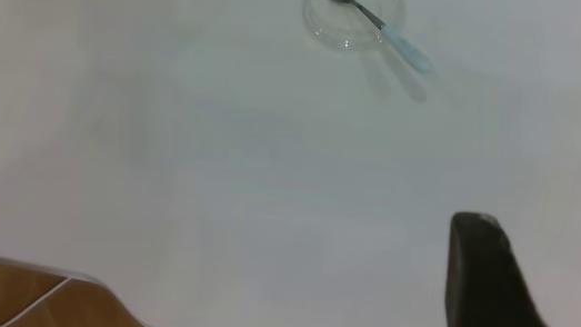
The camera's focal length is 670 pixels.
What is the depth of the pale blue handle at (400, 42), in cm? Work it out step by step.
Real span ≈ 5.4 cm
Opposite edges: (384, 26), (428, 71)
Apparent span = √((428 - 384)² + (71 - 26)²) = 63 px
Distance from the camera = focal length · real span / apparent span = 670 · 5.4 / 63 = 57.4 cm
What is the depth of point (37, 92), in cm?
52.8
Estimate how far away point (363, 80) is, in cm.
53.7
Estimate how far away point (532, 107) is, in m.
0.526
